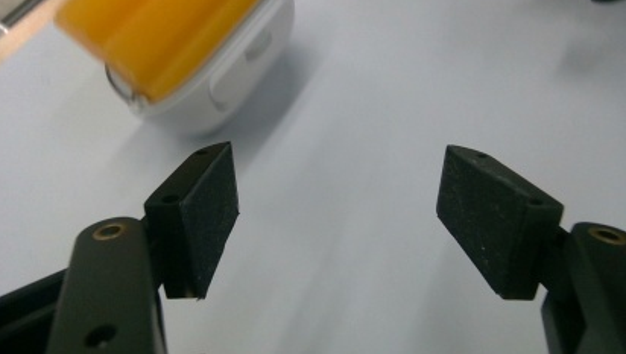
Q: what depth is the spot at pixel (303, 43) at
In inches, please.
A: I'd say 10.2 in.
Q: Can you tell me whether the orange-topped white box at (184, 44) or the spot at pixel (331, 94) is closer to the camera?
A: Going with the orange-topped white box at (184, 44).
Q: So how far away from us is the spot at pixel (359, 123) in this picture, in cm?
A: I'd estimate 22.7 cm.
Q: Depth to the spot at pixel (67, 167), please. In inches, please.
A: Looks like 9.3 in.
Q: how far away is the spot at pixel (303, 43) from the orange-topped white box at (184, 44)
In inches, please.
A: I'd say 3.8 in.
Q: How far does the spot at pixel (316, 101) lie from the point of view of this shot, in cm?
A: The spot at pixel (316, 101) sits about 23.7 cm away.
